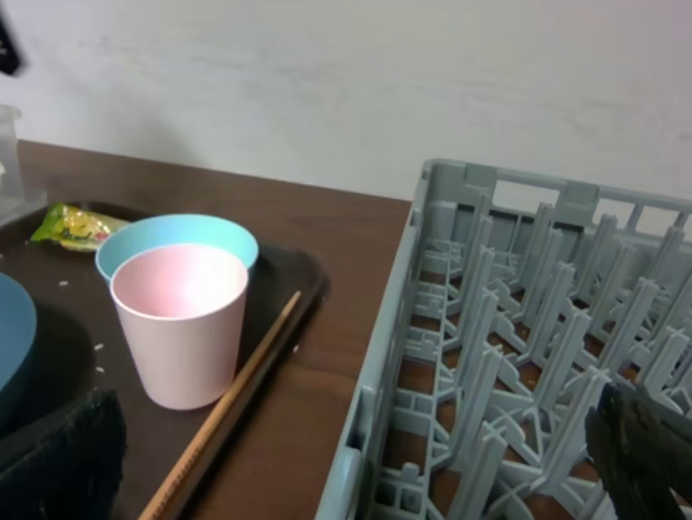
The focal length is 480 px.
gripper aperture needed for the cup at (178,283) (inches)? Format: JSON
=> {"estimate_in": 2.5}
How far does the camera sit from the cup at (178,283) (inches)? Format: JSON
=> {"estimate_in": 11.9}
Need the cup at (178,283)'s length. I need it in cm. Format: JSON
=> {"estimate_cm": 9.8}
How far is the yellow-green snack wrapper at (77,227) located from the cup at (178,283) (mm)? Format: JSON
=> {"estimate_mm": 212}
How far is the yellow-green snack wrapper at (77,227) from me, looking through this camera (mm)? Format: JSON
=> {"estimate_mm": 448}
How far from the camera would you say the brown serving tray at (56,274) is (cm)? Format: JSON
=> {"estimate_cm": 40.2}
